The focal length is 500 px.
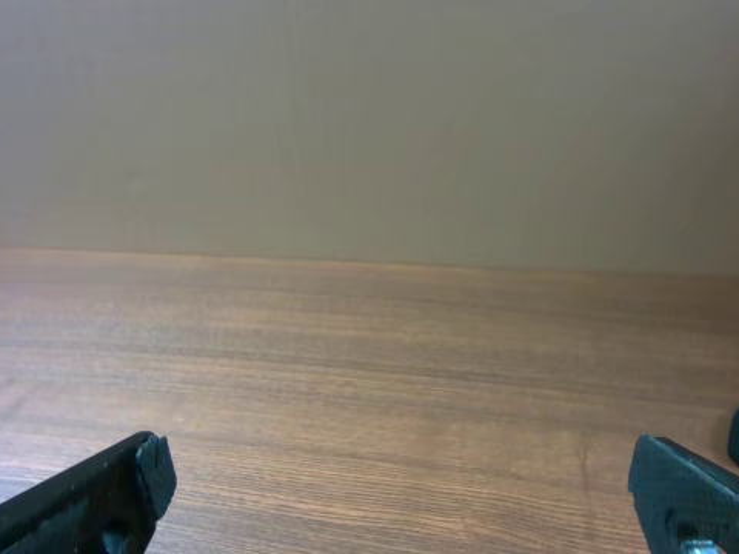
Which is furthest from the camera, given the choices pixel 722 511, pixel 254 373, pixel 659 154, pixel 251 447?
pixel 659 154

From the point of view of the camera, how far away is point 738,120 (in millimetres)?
480

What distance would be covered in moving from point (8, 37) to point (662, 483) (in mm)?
771

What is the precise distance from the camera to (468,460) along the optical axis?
1.097ft

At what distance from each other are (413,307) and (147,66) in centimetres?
41.1

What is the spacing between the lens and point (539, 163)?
1.782ft

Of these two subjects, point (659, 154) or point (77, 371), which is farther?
point (659, 154)

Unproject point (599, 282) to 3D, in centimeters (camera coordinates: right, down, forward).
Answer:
(26.6, 0.6, 55.8)

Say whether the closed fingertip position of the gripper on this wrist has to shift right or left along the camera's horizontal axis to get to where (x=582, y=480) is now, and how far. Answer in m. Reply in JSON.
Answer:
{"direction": "right", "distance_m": 0.132}

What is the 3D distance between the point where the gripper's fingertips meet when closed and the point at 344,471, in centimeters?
25.8

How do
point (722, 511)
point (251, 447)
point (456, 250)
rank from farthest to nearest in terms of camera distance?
point (456, 250), point (251, 447), point (722, 511)

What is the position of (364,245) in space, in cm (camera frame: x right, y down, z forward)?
(-0.5, -4.0, 63.6)

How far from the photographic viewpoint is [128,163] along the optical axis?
0.65 metres

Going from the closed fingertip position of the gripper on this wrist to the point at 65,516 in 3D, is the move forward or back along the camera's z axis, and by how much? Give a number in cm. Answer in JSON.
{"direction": "back", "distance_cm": 2.5}

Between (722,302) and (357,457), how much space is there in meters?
0.43

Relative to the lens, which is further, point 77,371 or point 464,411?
point 77,371

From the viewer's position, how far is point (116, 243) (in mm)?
715

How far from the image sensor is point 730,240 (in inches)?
21.12

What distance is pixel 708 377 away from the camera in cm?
39.6

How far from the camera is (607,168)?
53.0 centimetres

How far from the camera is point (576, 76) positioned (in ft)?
1.62

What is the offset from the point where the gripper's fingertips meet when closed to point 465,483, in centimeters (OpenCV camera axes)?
(5.6, 9.9, 22.3)

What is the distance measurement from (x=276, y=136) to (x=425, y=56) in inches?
7.69

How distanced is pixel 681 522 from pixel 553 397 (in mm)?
328

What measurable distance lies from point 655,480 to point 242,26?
0.58 m

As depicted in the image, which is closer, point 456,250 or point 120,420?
point 120,420

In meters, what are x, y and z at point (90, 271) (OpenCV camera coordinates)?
(-0.354, -0.007, 0.658)
